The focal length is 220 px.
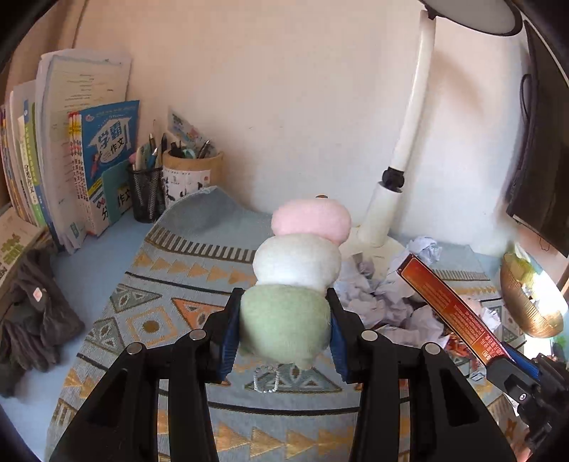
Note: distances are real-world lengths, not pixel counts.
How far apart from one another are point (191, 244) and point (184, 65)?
30.3cm

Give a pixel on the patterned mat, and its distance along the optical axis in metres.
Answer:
(167, 284), 0.234 metres

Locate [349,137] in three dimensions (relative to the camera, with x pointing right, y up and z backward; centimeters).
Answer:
(11.0, 16.1, -32.5)

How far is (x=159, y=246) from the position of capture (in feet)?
0.907

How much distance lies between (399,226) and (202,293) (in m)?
0.392

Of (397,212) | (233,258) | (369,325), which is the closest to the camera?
(369,325)

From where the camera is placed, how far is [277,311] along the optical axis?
97 millimetres

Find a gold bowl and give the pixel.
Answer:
(530,302)

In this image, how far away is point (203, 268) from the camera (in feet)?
0.885

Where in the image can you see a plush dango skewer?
(299, 263)

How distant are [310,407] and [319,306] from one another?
125 millimetres

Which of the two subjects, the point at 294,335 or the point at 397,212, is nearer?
the point at 294,335

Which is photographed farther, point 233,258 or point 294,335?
point 233,258

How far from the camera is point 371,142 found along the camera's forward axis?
0.327 meters

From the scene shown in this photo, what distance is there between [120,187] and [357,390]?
458 mm

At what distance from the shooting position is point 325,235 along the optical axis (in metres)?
0.146

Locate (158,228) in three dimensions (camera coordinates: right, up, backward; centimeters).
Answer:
(-17.4, 0.9, -27.0)

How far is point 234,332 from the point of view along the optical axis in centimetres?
8.9

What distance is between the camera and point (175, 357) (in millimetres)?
61

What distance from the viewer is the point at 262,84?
0.924ft
